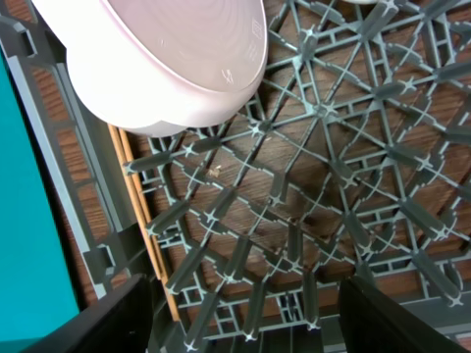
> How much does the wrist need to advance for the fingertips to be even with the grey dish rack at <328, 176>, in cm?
~20.7 centimetres
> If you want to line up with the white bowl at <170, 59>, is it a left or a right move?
left
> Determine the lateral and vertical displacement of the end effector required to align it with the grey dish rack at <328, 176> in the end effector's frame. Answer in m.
0.078 metres right and 0.058 metres down
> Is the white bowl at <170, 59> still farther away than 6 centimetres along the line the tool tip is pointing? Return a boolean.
true
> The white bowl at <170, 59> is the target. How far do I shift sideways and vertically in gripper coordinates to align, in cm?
3.9 centimetres left and 5.8 centimetres up
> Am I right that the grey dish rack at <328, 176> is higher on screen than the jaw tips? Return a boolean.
true
